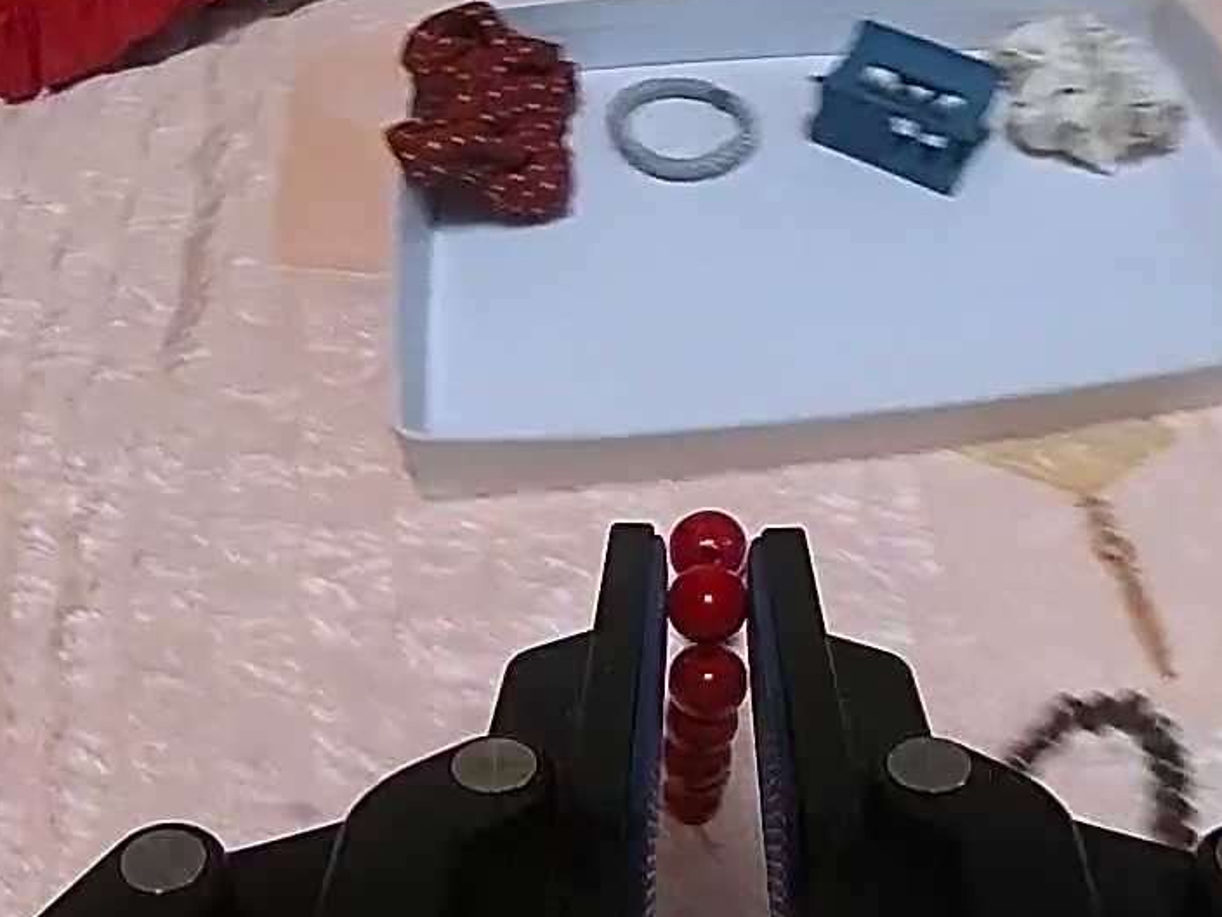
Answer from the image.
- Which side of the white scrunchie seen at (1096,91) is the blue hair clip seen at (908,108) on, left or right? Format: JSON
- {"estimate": "left"}
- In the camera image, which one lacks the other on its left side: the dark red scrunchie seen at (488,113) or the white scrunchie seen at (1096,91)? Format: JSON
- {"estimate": "the dark red scrunchie"}
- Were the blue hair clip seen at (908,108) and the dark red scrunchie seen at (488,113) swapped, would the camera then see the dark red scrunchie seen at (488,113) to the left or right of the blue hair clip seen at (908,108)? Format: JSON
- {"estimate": "right"}
